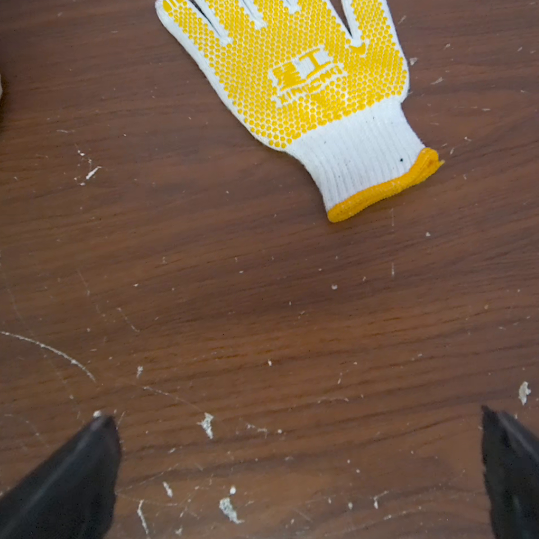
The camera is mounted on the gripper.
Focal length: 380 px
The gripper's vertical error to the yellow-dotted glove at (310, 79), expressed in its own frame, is 2in up.
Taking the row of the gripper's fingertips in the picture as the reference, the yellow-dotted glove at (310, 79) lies above it.
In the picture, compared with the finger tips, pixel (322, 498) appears lower.
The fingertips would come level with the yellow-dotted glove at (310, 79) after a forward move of 8in.
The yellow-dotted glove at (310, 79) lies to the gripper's right.
